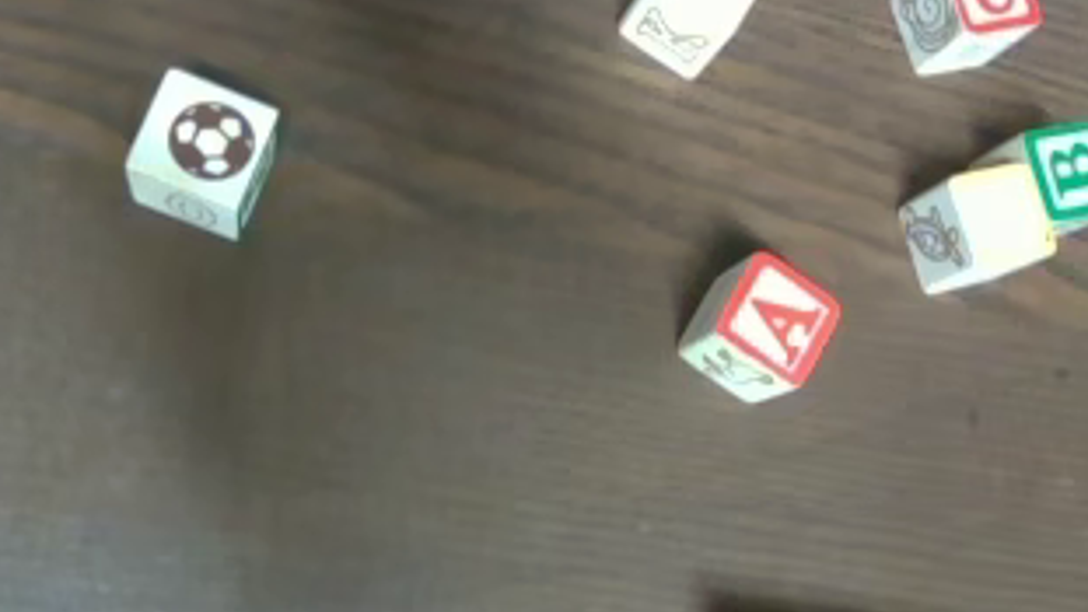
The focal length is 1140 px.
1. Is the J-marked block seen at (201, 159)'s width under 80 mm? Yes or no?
Yes
